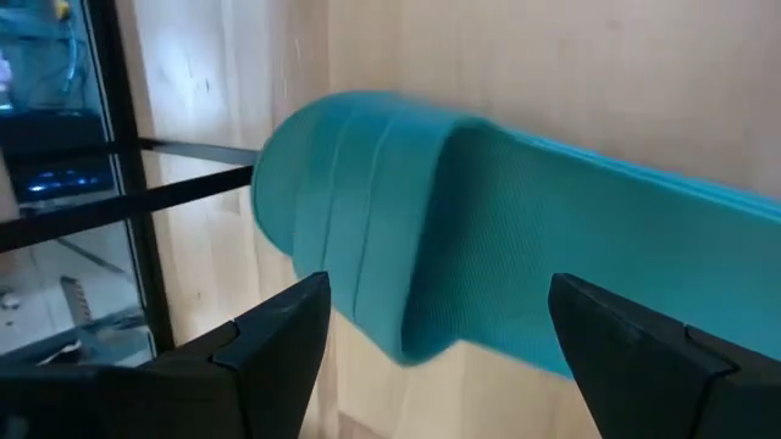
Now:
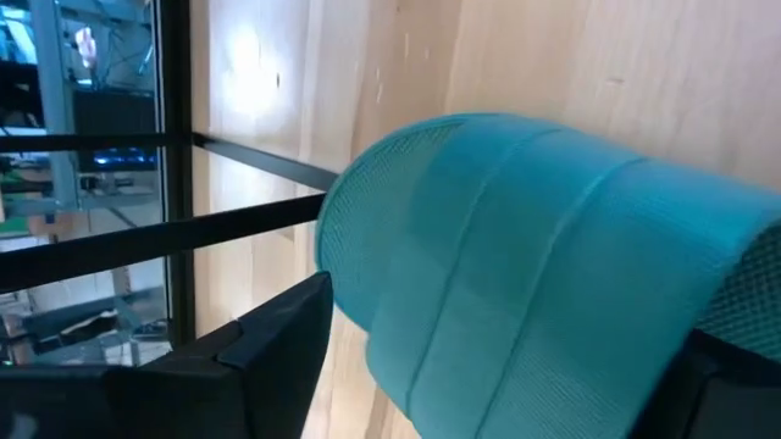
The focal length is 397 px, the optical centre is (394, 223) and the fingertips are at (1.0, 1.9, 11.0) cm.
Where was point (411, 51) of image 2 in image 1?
[302, 53]
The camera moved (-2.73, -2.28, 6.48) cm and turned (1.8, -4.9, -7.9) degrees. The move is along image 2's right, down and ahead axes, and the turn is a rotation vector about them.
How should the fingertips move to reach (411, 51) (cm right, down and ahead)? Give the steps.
Same point in image 1: (302, 53)
Lens distortion: small
Without the rotation = (302, 53) rotated by (-1.8, 4.9, 7.9) degrees = (361, 61)
Shift in x = 361 - 411 = -50 px
Pixels from centre = 361 - 394 = -33 px
Depth = (focal length × move right - pixels from centre × move ahead) / shift = (397 × (-2.73) - (-33) × 6.48) / (-50) = (-1083.81 - (-213.84)) / (-50) = -869.97 / (-50) = 17.4 cm
Right of the camera = (x - centre x) × depth / focal length = (411 - 394) × 17.4 / 397 = 0.7 cm
Down from the camera = (y - centre y) × depth / focal length = (51 - 223) × 17.4 / 397 = -7.5 cm
From the fingertips = (right, down, depth) - fingertips = (0.7, -7.5, 17.4) - (1.0, 1.9, 11.0) = (-0.3, -9.4, 6.4) cm
Between the fingers? no
